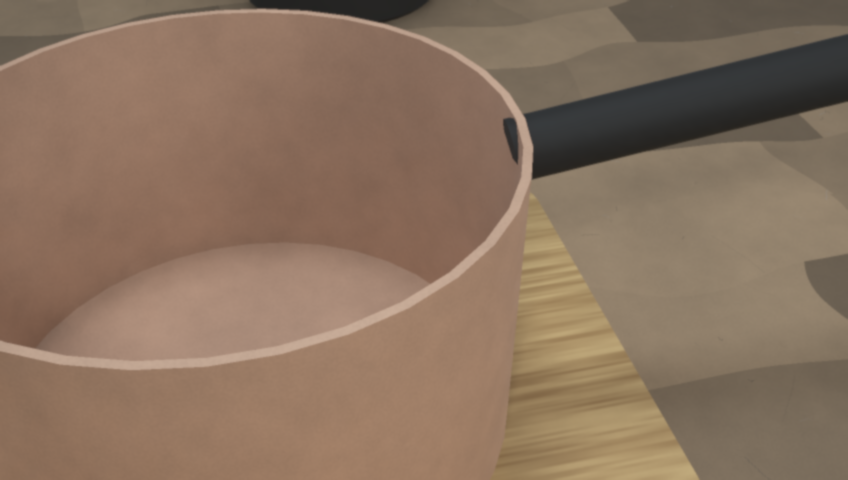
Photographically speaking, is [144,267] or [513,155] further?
[144,267]

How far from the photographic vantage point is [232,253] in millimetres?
450

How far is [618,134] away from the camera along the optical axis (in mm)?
323

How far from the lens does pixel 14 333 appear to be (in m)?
0.387

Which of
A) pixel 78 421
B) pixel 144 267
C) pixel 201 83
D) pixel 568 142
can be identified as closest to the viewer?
pixel 78 421

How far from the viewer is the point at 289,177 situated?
17.13 inches

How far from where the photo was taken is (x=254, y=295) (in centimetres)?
42.7

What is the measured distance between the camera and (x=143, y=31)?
385 millimetres

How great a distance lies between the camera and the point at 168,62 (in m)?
0.396

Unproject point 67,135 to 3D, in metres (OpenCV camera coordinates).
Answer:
(-0.138, -0.040, 0.387)

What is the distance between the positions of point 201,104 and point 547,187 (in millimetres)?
179

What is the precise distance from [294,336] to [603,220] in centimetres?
16.2

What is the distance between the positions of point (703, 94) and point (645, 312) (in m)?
0.128

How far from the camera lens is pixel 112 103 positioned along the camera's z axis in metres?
0.394

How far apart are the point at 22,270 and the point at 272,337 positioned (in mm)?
99

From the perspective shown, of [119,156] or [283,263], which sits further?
[283,263]

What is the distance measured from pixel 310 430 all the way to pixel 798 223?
0.303 metres

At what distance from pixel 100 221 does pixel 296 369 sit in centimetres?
20.2

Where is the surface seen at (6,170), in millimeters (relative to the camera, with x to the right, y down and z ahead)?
(-153, -25, 367)

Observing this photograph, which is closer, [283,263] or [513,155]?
[513,155]

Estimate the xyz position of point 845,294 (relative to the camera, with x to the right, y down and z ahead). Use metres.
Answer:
(0.182, 0.024, 0.433)

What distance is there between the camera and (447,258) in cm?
41.5

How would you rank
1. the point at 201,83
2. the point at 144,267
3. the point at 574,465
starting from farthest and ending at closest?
the point at 144,267 → the point at 201,83 → the point at 574,465
